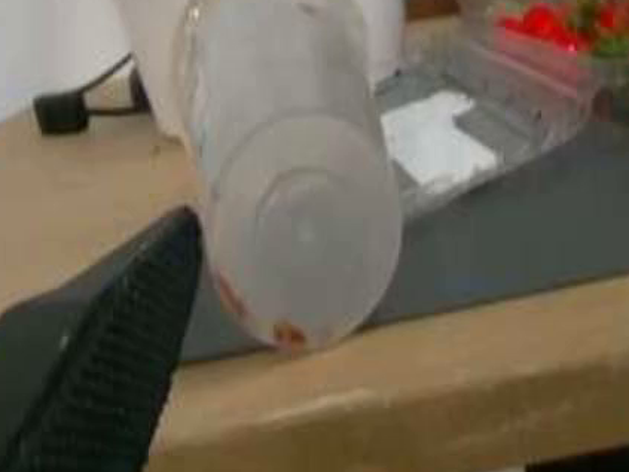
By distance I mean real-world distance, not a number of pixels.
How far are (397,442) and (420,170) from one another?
14.1 cm

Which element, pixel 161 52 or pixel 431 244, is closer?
pixel 431 244

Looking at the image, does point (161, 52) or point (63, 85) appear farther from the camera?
point (63, 85)

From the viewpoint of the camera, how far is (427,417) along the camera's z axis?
0.188m

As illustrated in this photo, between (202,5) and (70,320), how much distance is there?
0.207 meters

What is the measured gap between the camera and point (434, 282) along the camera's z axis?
0.759ft

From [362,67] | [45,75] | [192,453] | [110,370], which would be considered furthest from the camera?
[45,75]

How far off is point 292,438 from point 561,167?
15.1cm

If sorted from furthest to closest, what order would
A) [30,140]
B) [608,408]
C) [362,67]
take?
[30,140] → [362,67] → [608,408]

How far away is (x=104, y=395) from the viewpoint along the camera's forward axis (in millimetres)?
103

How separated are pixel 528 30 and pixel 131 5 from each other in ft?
0.807

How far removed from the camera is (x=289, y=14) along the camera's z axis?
0.859 feet

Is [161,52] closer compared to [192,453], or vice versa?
[192,453]

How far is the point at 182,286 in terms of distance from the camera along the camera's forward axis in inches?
4.89

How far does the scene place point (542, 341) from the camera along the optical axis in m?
0.189

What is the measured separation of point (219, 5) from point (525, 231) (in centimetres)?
13.3

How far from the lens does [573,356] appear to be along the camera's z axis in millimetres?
180

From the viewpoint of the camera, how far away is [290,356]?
8.71 inches

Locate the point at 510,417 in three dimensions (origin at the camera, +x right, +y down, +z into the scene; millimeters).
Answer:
(51, 35, 185)

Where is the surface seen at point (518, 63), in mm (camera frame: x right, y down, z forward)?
(101, -63, 343)

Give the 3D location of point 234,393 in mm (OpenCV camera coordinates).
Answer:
(-21, 33, 213)

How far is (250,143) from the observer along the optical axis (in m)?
0.201
